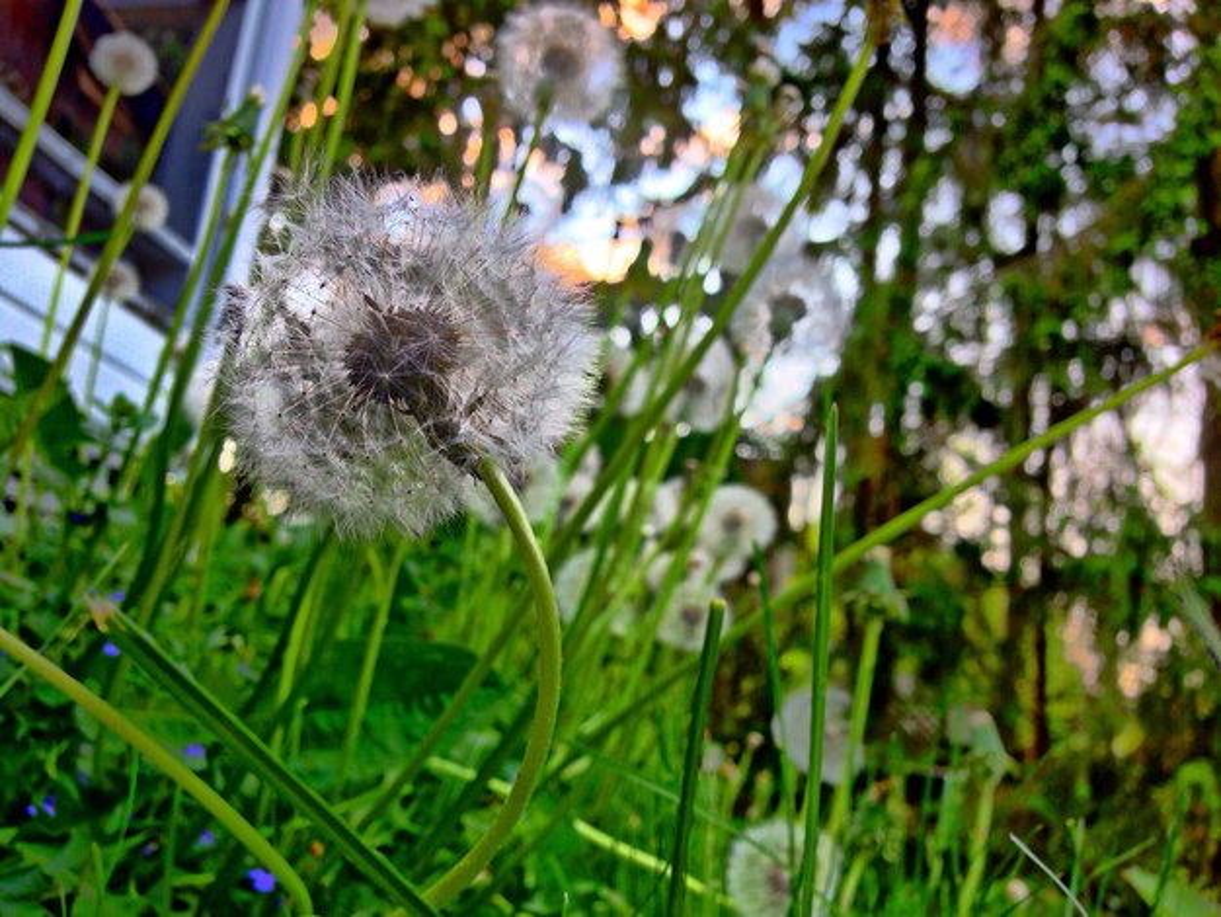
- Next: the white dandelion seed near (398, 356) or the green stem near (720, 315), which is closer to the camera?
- the white dandelion seed
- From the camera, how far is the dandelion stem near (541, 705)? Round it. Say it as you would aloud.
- twenty-two centimetres
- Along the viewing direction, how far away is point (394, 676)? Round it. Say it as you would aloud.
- forty centimetres
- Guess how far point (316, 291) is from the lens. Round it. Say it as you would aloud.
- twenty-three centimetres
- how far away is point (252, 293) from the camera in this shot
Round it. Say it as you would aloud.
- twenty-four centimetres
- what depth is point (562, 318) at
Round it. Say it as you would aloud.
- twenty-four centimetres
